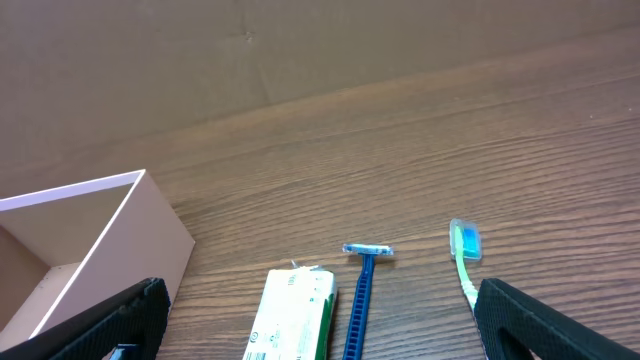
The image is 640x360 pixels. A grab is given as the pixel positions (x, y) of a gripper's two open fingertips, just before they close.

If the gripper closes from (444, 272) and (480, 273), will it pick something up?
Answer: Yes

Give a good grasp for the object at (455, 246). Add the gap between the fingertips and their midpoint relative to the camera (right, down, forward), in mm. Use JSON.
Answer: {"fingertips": [[428, 241], [503, 255]], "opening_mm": 60, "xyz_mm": [126, 60, 276]}

